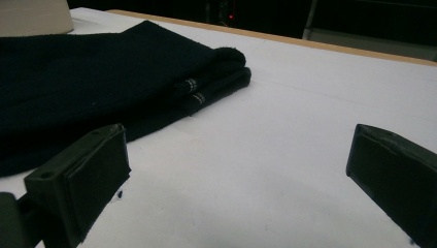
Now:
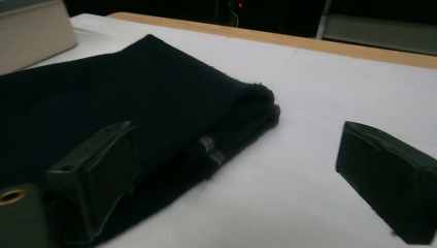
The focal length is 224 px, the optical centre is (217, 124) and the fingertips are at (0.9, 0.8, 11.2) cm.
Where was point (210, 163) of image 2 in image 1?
[194, 100]
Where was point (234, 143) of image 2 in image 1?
[214, 88]
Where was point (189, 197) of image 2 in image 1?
[177, 125]
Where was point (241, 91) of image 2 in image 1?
[220, 50]
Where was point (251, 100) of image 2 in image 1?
[227, 60]
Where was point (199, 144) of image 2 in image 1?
[186, 82]
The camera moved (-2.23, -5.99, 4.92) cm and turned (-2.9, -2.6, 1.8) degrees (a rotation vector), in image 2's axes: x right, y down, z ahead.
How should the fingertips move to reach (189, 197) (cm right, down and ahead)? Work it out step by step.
Same point in image 1: (177, 125)
Lens distortion: small
Without the rotation = (177, 125) rotated by (2.9, 2.6, -1.8) degrees = (187, 115)
Parallax in y = 115 - 197 = -82 px
Pixels from centre = 115 - 124 = -9 px
Depth = (focal length · move down - pixels from centre · move ahead) / parallax = (224 · (-5.99) - (-9) · 4.92) / (-82) = (-1341.76 - (-44.28)) / (-82) = -1297.48 / (-82) = 15.8 cm
Right of the camera = (x - centre x) · depth / focal length = (189 - 217) · 15.8 / 224 = -2.0 cm
Down from the camera = (y - centre y) · depth / focal length = (197 - 124) · 15.8 / 224 = 5.1 cm
From the fingertips = (right, down, depth) - fingertips = (-2.0, 5.1, 15.8) - (0.9, 0.8, 11.2) = (-2.9, 4.3, 4.6) cm
If I closed now, would that point be between the fingertips? no
